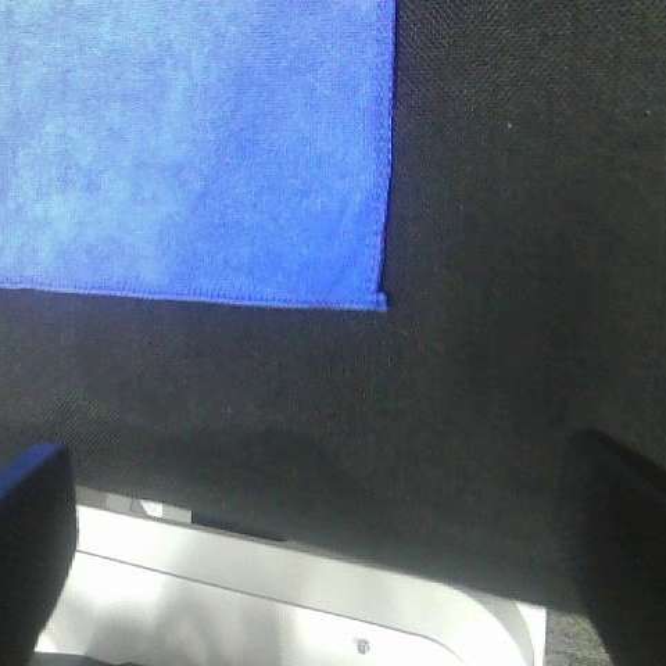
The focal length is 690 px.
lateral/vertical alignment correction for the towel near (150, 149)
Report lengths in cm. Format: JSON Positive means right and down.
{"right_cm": -5.8, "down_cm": -3.4}

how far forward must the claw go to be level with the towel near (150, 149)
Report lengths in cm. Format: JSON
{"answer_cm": 17.1}

